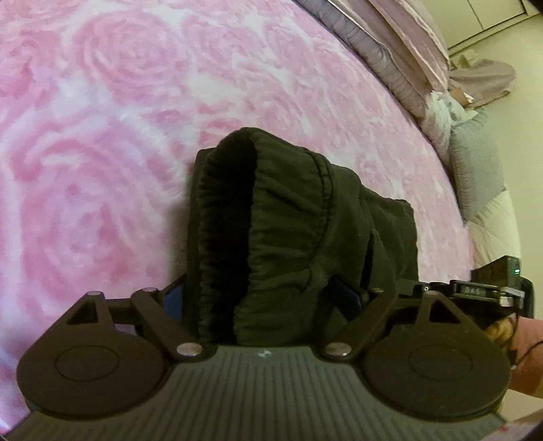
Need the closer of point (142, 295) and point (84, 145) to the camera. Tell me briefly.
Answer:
point (142, 295)
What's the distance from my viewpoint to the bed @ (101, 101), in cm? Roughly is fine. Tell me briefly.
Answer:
Looks like 13 cm.
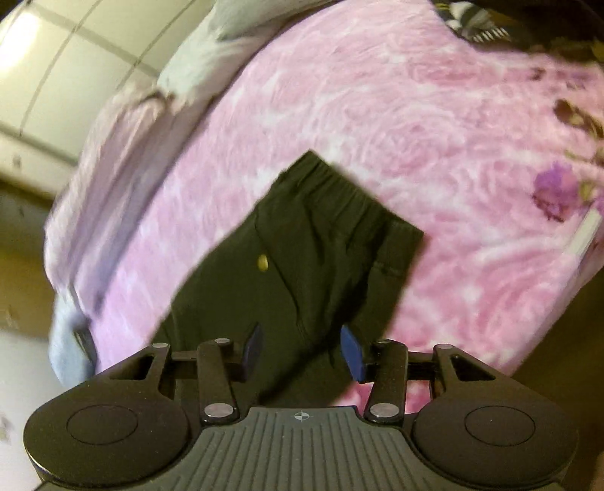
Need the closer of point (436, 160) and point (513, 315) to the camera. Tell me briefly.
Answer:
point (513, 315)
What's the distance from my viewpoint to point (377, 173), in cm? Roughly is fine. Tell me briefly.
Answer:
Looks like 27 cm.
